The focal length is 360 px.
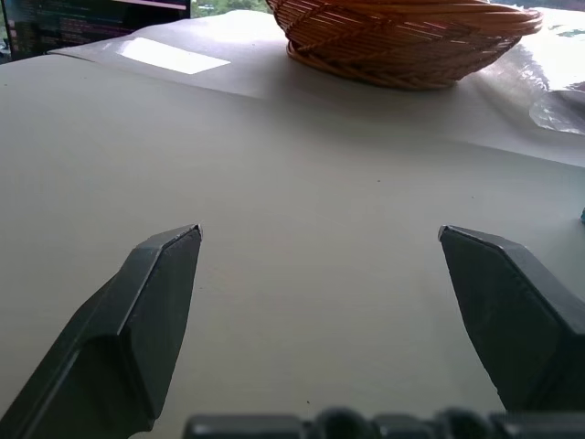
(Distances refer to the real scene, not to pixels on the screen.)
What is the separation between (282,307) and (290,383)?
26 millimetres

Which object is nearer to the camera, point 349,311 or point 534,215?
point 349,311

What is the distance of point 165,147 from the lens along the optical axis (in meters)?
0.187

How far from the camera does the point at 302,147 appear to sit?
0.667 feet

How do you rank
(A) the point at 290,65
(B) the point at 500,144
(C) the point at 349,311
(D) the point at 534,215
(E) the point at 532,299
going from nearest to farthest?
(E) the point at 532,299, (C) the point at 349,311, (D) the point at 534,215, (B) the point at 500,144, (A) the point at 290,65

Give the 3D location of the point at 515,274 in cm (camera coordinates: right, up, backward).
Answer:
(4.3, -1.0, -7.0)

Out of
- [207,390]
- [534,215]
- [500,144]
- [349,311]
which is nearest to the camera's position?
[207,390]

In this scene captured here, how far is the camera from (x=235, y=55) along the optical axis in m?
0.347

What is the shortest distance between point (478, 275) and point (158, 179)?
135 millimetres

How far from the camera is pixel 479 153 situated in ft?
0.757

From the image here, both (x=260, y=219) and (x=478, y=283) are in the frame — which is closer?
(x=478, y=283)

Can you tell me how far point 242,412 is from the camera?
8.5 cm

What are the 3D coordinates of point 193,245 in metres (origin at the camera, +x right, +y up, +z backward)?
(-0.028, -0.007, -0.103)

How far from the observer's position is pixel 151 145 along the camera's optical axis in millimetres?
187

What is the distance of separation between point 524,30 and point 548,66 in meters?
0.067

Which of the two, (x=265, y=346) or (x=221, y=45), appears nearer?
(x=265, y=346)

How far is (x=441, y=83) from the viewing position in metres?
0.321

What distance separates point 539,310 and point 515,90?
1.095ft

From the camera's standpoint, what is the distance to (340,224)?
15.3cm

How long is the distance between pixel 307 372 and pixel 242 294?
0.033 meters

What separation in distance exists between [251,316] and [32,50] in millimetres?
738

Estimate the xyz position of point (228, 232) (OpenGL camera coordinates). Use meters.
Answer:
(-0.025, -0.004, -0.141)

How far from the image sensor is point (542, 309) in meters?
0.063
